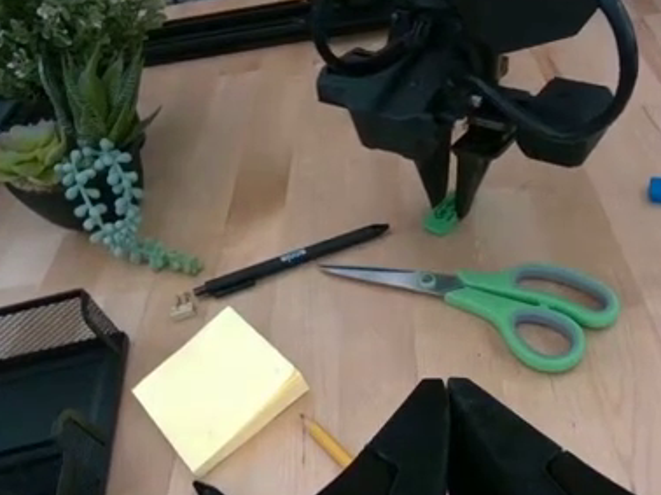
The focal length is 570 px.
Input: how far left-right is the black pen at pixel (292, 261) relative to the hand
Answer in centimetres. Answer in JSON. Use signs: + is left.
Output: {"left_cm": 8.1}
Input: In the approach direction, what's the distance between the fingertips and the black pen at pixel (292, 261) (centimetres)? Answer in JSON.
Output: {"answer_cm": 29.1}
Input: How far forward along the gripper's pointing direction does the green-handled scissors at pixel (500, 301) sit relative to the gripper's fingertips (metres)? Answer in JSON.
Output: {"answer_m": 0.231}
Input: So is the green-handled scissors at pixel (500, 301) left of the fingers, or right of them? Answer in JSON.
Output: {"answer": "right"}
